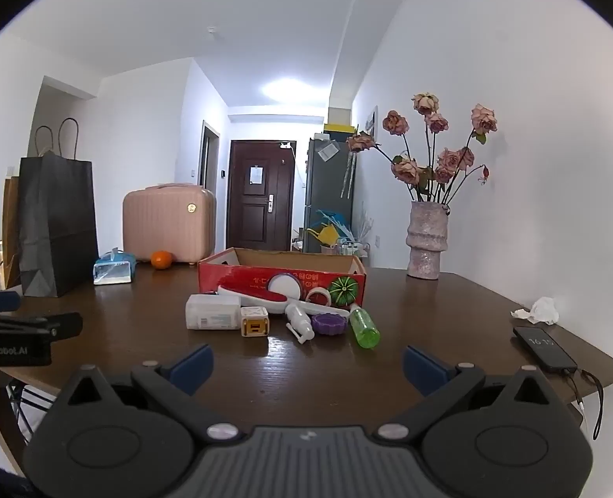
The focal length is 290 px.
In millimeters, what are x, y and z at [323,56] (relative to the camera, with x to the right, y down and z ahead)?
(183, -2215, 2778)

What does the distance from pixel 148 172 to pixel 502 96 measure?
10.516ft

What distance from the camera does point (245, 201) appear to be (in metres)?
5.095

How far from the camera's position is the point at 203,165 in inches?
155.47

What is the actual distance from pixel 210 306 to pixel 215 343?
0.061m

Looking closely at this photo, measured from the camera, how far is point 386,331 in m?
0.446

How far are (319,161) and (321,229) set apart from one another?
0.842m

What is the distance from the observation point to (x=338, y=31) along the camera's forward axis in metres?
2.222

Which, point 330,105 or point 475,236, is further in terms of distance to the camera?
point 330,105

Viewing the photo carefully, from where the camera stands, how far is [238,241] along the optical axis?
5186 millimetres

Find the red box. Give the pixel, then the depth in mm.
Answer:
(245,275), 543 mm

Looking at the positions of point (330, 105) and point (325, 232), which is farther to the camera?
point (330, 105)

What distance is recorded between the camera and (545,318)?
0.458 meters

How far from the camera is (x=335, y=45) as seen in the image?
99.33 inches

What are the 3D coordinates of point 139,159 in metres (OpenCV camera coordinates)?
(-1.876, -1.058, 2.785)

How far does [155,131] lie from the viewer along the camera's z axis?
276.1 cm

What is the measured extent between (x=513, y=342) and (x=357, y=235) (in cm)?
265.2

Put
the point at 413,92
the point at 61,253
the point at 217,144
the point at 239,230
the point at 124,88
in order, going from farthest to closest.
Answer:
the point at 239,230
the point at 217,144
the point at 124,88
the point at 413,92
the point at 61,253
